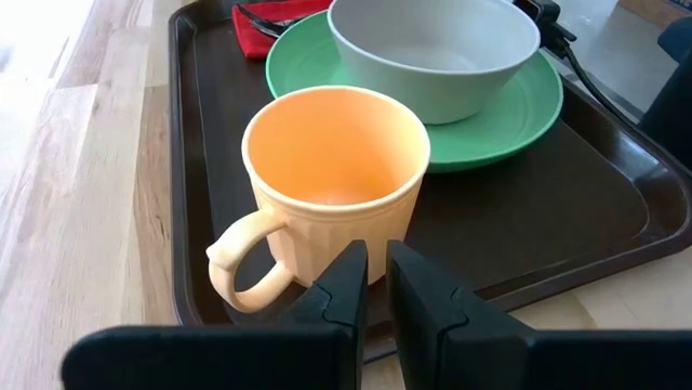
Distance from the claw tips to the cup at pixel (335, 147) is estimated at 114 mm.
